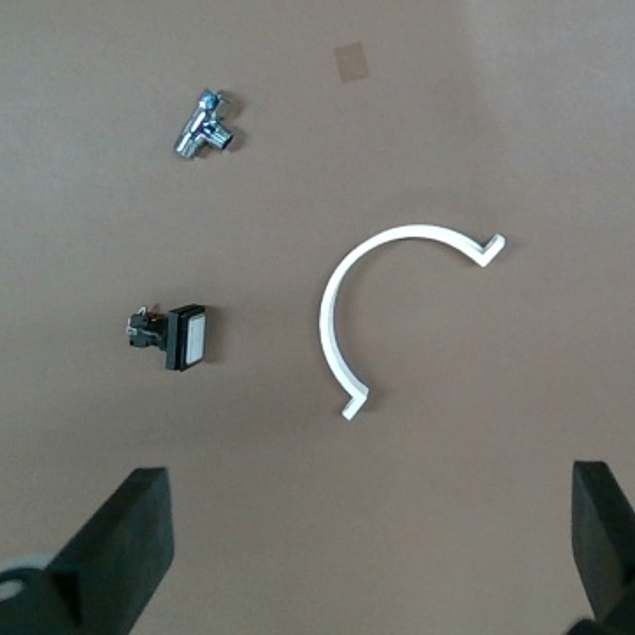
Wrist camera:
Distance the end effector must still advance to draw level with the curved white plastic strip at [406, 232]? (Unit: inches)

Approximately 16.0 in

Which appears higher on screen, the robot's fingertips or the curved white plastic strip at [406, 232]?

The curved white plastic strip at [406, 232]

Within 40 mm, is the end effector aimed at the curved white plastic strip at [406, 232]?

Yep

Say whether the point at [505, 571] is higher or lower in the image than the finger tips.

Lower

